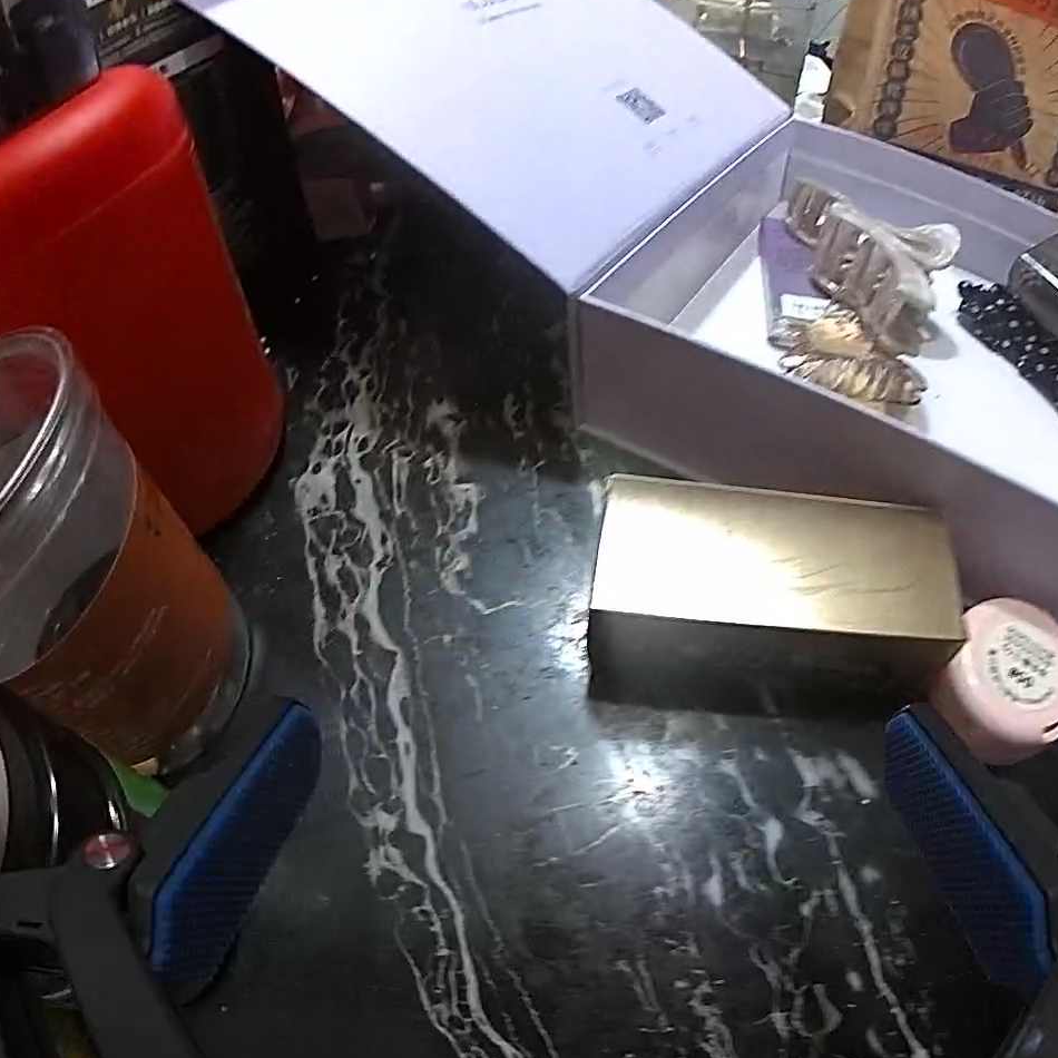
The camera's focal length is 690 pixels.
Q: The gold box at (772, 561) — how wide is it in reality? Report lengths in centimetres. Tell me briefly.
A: Probably around 6.1 cm.
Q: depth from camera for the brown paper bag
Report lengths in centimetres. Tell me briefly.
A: Approximately 23.4 cm.
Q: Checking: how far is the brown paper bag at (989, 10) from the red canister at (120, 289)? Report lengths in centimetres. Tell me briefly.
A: I'd say 38.7 cm.
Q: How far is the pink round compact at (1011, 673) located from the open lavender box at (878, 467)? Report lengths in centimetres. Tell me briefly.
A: About 7.0 cm apart.
